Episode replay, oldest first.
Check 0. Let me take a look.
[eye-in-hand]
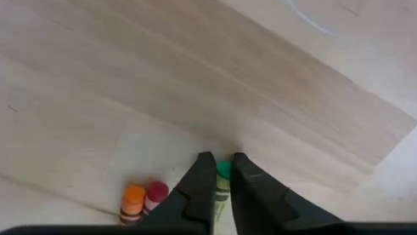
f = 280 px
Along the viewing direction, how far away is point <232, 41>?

87 millimetres, roughly.

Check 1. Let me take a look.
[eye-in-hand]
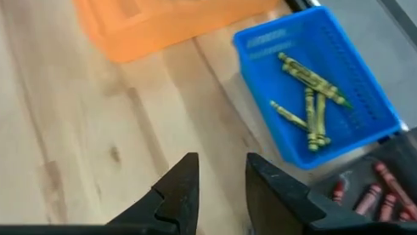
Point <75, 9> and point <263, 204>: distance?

I get 374 millimetres.

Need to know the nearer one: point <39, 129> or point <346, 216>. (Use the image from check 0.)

Looks like point <39, 129>.

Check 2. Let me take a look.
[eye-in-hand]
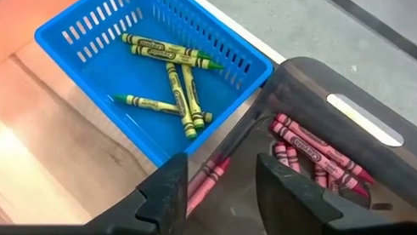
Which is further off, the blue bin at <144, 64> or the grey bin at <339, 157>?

The blue bin, I'd say.

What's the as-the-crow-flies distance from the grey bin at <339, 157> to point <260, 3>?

That's roughly 1274 millimetres.

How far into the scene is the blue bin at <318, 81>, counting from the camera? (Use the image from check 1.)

Somewhere near 317 millimetres.

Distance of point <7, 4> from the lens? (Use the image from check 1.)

The camera is 357 millimetres from point <7, 4>.

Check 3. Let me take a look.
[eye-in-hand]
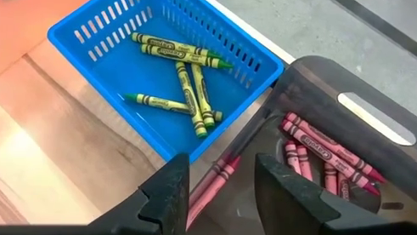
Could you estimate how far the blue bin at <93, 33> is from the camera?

I'd estimate 238 millimetres.

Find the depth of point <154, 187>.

It's about 74 millimetres away.

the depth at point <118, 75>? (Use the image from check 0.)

Close to 87 millimetres.

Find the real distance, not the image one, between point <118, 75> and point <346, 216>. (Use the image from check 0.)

About 119 millimetres, straight-line.

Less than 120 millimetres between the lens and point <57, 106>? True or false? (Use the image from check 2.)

False.

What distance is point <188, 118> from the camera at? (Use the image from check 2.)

Point <188, 118> sits about 229 millimetres away.

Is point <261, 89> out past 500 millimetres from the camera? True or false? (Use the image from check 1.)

False.

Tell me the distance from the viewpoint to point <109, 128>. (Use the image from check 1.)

Depth: 307 millimetres.

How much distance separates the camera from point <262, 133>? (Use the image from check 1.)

That's 314 millimetres.

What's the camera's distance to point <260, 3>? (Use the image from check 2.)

Its depth is about 1351 millimetres.

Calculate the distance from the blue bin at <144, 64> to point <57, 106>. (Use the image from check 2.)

Around 88 millimetres, point to point.

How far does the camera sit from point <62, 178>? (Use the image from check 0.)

About 103 millimetres from the camera.

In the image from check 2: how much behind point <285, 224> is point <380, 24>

Roughly 1282 millimetres.

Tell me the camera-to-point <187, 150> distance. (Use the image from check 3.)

It's 238 millimetres away.

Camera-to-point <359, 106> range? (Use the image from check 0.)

The camera is 103 millimetres from point <359, 106>.

